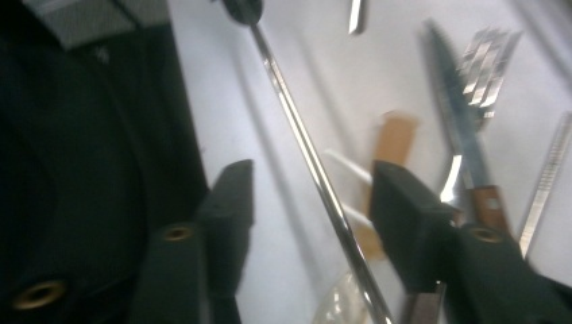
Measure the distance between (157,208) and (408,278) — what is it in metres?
0.206

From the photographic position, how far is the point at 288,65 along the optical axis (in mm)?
196

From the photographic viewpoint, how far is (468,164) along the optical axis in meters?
0.159

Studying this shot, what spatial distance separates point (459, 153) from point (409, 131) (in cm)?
3.1

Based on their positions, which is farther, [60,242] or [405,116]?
[60,242]

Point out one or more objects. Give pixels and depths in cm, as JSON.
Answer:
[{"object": "rod", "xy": [297, 135], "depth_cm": 18.3}]

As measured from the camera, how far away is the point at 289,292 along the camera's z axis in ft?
0.528

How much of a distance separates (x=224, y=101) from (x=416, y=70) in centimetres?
12.5

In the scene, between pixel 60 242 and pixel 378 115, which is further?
pixel 60 242

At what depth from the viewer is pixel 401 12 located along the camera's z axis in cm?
19.6

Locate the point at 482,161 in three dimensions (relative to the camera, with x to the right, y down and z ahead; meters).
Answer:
(0.107, -0.001, 0.159)

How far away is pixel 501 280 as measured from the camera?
0.177 ft

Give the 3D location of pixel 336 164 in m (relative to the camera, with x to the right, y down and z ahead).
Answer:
(0.030, 0.001, 0.176)

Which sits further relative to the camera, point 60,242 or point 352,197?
point 60,242

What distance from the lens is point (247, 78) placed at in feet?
0.647

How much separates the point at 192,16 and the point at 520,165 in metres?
0.235

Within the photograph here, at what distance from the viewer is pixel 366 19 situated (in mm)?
198

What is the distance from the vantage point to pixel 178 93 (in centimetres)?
27.3
